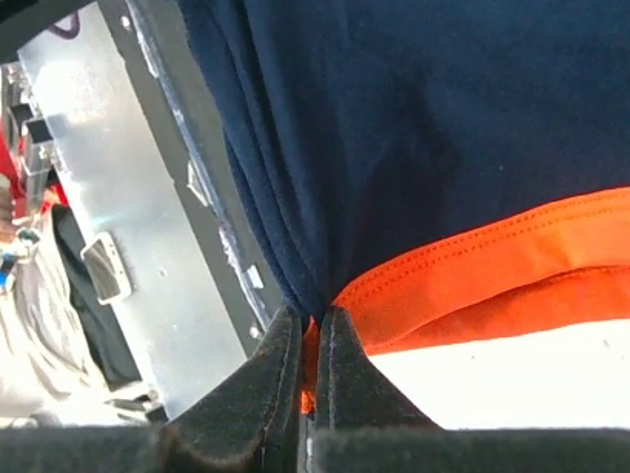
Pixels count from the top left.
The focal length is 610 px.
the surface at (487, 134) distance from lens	17.5 cm
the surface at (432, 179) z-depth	17.9 cm
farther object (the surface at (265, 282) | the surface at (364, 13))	The surface at (265, 282)
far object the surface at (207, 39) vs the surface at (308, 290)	The surface at (207, 39)
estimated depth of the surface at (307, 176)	17.1 cm
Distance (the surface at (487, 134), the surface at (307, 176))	5.4 cm
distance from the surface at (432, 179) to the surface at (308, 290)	5.7 cm
